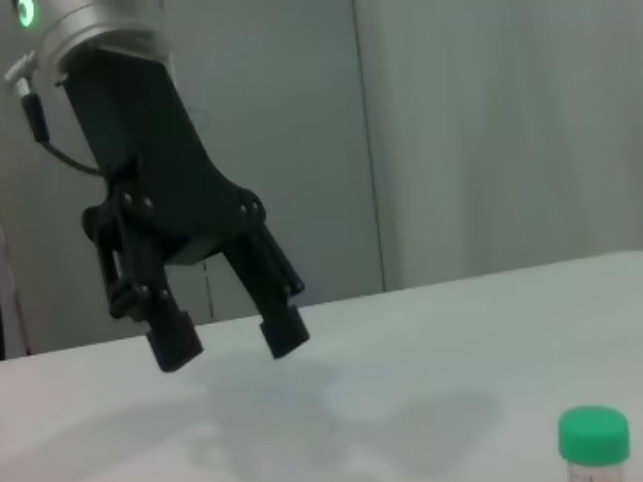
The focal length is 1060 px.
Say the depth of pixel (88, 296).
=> 1.88 meters
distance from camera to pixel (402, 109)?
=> 1.61 meters
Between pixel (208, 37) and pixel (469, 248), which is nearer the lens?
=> pixel (469, 248)
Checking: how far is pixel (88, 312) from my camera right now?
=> 1.89 meters
